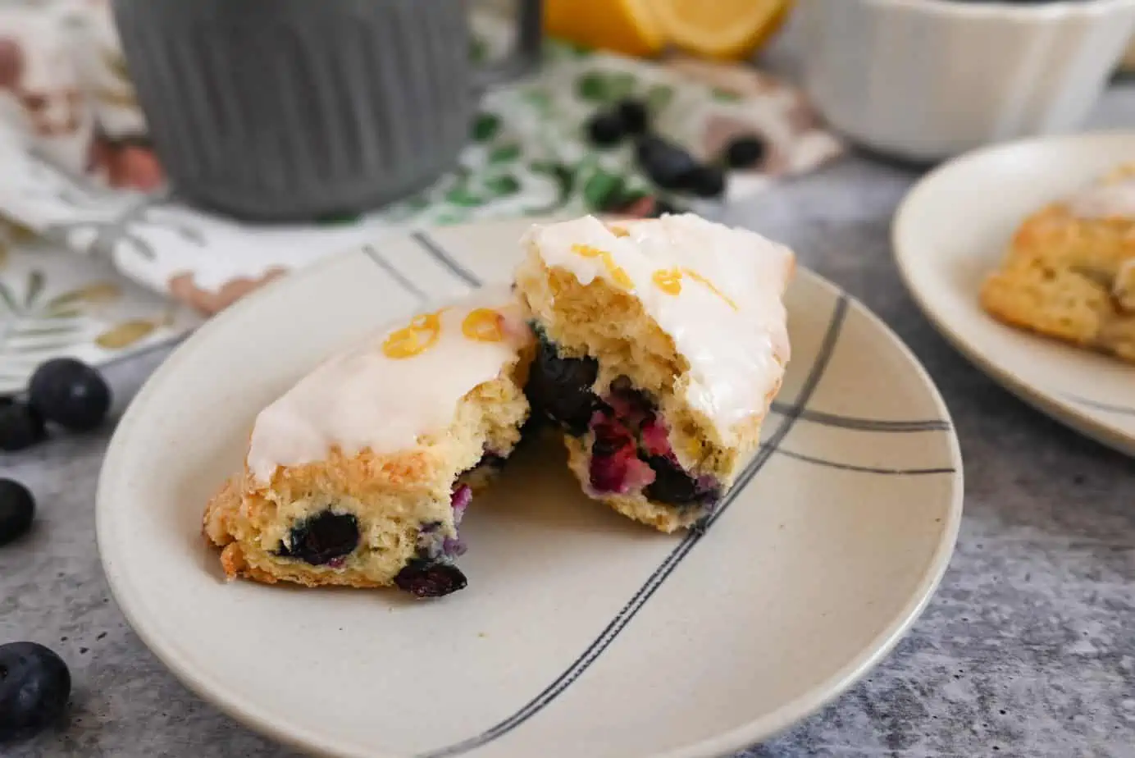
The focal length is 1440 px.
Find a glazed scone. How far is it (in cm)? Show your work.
Position in the image: (379, 455)
Opposite edges: (230, 575), (525, 323)
Size in the image = √((525 - 230)² + (575 - 323)²) = 388 px
Real size ≈ 6.8 cm
Distance = focal length × real size / size in the image = 1440 × 6.8 / 388 = 25.2 cm
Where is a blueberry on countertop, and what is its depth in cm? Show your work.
Position in the image: (70, 394)
Opposite edges: (32, 376), (106, 412)
Size in the image = √((106 - 32)² + (412 - 376)²) = 82 px
Real size ≈ 1.7 cm
Distance = focal length × real size / size in the image = 1440 × 1.7 / 82 = 29.9 cm
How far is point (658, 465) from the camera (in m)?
0.27
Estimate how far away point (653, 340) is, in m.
0.26
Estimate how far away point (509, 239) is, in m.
0.32
